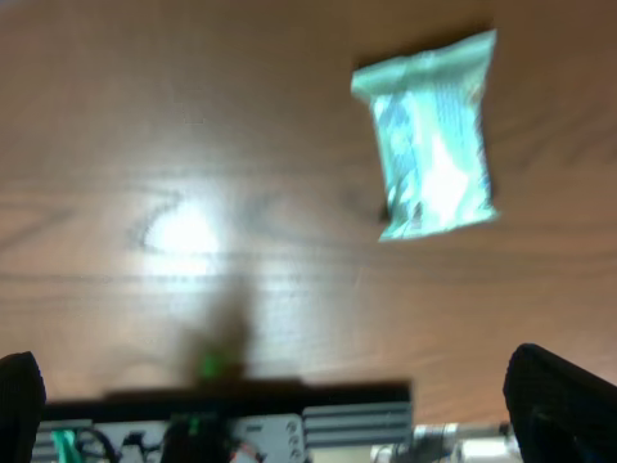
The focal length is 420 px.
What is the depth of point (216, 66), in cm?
27.4
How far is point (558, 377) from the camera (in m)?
0.077
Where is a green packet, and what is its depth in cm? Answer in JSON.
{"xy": [420, 90], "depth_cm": 25.3}
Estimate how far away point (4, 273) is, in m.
0.348
